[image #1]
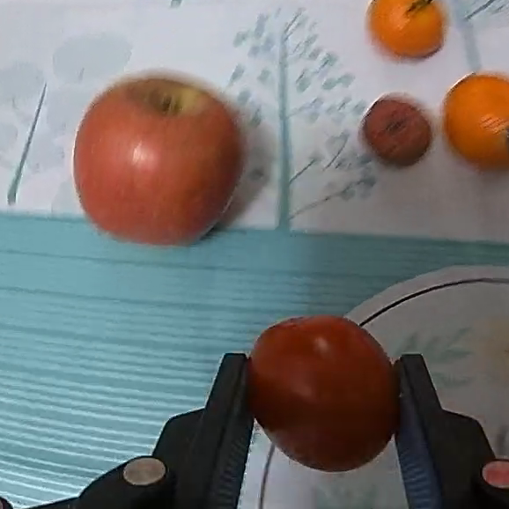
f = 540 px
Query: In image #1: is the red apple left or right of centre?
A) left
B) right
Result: A) left
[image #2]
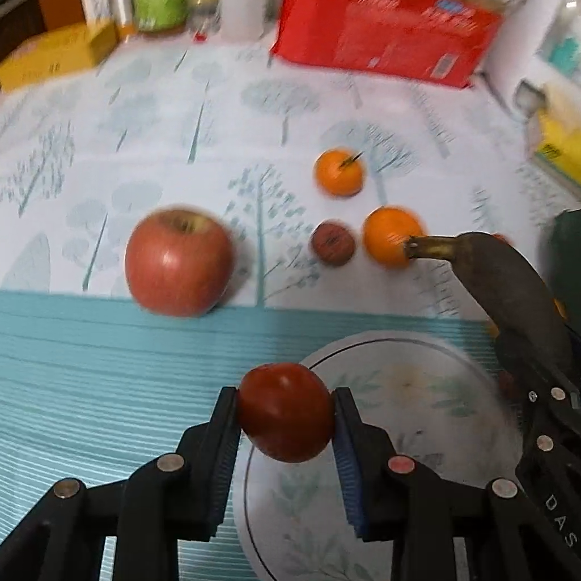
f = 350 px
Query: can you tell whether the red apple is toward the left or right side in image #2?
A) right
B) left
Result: B) left
